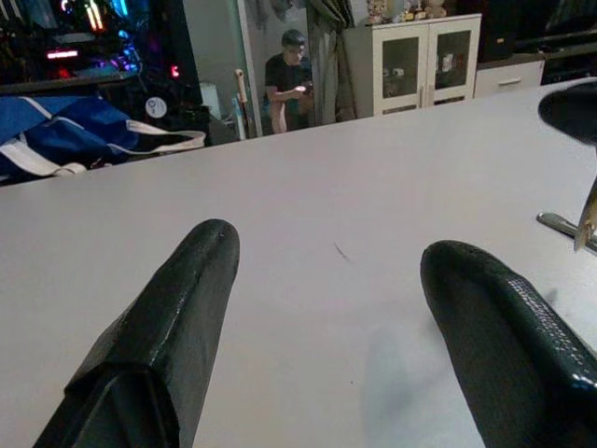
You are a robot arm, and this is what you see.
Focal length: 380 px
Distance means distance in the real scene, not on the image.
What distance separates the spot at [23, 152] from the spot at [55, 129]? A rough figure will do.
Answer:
approximately 0.07 meters
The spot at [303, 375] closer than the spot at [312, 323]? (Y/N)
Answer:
Y
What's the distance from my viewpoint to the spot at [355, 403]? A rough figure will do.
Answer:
approximately 0.19 meters
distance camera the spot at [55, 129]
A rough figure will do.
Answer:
approximately 0.71 meters
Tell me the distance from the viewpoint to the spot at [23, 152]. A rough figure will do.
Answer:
approximately 0.67 meters
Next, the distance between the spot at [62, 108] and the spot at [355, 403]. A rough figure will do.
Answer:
approximately 0.78 meters
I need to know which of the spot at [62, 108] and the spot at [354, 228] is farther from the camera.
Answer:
the spot at [62, 108]
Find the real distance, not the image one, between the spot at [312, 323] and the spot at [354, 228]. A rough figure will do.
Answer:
approximately 0.13 meters
